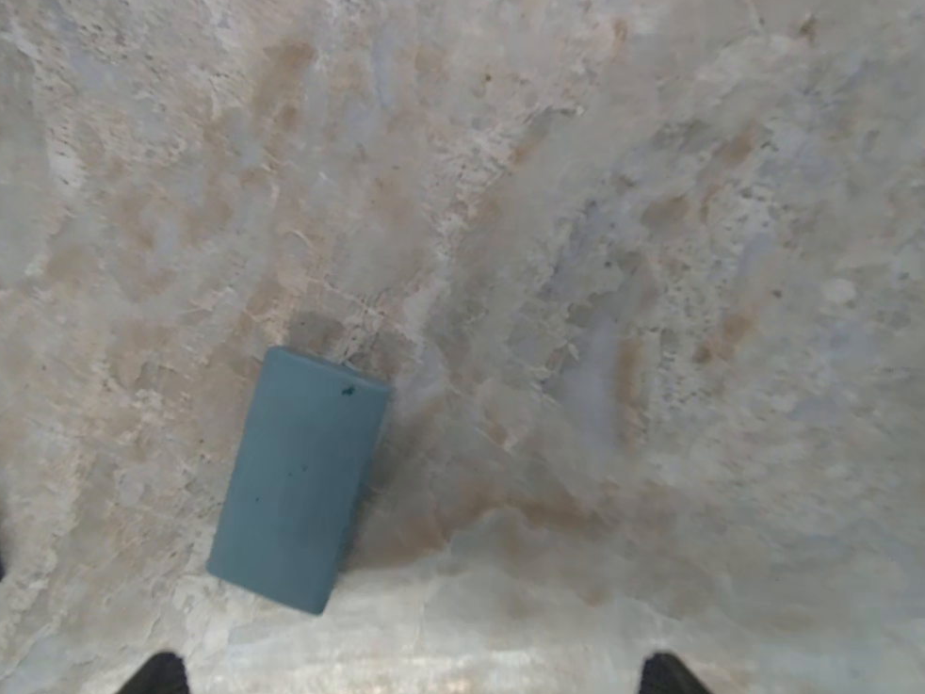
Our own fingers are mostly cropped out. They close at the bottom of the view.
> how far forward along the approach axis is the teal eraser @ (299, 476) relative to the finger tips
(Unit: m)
0.035 metres.
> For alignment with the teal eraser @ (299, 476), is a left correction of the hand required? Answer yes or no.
Yes.
